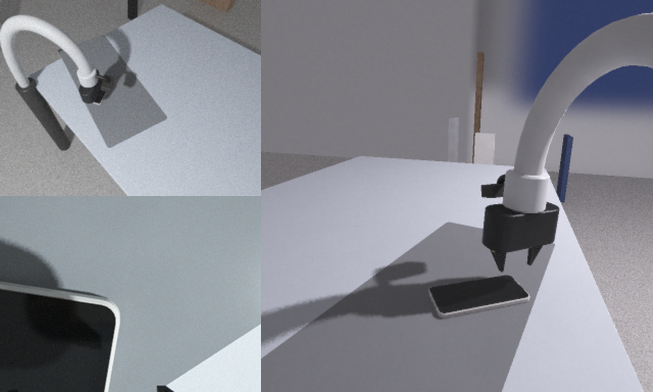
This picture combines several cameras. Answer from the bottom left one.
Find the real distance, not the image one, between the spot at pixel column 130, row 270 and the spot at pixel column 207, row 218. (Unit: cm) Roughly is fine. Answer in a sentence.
That's roughly 5 cm.
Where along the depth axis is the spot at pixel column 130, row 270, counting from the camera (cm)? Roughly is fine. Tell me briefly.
Close to 15 cm.
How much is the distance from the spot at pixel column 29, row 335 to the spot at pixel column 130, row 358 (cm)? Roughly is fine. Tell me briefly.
Estimated: 6 cm.
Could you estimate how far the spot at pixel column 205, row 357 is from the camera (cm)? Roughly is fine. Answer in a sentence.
Its depth is about 16 cm.
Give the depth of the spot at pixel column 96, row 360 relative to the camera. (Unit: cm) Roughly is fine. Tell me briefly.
Around 15 cm.
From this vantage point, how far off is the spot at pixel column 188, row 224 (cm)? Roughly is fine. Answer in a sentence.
That's 14 cm.
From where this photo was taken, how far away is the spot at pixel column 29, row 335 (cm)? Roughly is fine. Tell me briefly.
Maybe 14 cm.
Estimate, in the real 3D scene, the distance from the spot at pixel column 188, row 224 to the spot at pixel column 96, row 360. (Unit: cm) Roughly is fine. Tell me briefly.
Just about 8 cm.
